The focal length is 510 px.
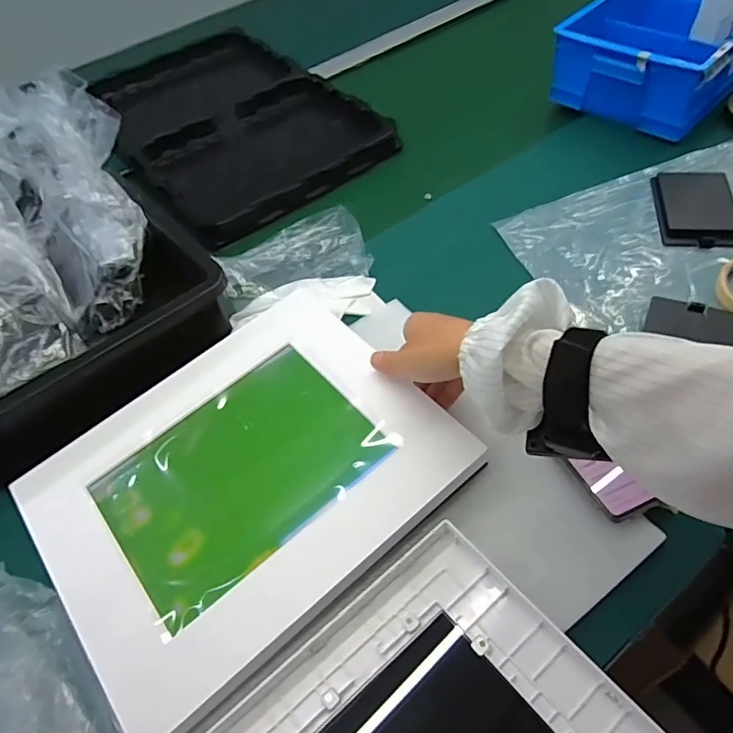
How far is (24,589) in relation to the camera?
397mm

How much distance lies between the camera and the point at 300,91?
0.840 metres

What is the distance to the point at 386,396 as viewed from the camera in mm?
420

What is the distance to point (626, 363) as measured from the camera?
0.872 ft

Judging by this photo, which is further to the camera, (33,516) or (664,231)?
(664,231)

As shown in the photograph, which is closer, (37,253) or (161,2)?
(37,253)

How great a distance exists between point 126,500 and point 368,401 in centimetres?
20.5

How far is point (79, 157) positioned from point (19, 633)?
497 mm

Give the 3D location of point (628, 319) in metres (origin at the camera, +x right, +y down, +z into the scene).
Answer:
(0.258, -0.044, 0.496)

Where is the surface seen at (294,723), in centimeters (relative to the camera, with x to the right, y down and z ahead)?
(-4.5, 22.8, 30.8)

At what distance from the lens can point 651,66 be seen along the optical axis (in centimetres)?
62.0

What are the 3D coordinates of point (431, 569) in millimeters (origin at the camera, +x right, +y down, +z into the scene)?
(48, 149, 357)

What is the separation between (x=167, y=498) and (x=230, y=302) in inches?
8.60

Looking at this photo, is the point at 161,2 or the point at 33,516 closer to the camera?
the point at 33,516

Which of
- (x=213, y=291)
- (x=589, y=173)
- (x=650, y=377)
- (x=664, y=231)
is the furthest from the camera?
(x=589, y=173)

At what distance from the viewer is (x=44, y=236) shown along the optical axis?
61.6 cm

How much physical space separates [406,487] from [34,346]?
15.91 inches

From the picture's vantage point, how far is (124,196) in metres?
0.573

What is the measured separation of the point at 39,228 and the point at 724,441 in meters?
0.678

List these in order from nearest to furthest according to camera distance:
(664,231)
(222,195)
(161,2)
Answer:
(664,231) → (222,195) → (161,2)

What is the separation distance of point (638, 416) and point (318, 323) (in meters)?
0.298

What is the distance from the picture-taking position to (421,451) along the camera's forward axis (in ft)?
1.280

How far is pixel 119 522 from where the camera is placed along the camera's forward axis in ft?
1.294
